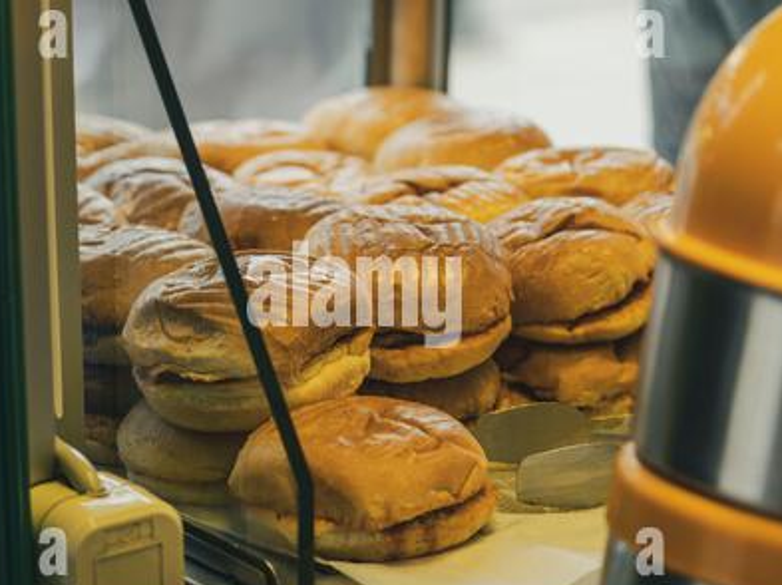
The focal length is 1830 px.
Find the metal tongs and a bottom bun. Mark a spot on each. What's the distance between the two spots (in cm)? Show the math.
Metal tongs: pixel (554, 452), depth: about 81.9 cm
Bottom bun: pixel (392, 536), depth: about 74.6 cm
Gap in the image plane: about 7.9 cm
Depth gap = 81.9 - 74.6 = 7.3 cm
Straight-line distance = sqrt(gap in the image plane^2 + depth gap^2) = sqrt(7.9^2 + 7.3^2) = 10.8 cm
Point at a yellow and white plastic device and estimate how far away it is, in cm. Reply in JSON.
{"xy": [104, 536], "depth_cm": 70.3}
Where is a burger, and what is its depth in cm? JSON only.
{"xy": [371, 478], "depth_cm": 75.1}
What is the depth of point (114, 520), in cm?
70.8
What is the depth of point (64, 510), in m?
0.709
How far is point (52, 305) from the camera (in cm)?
73.5
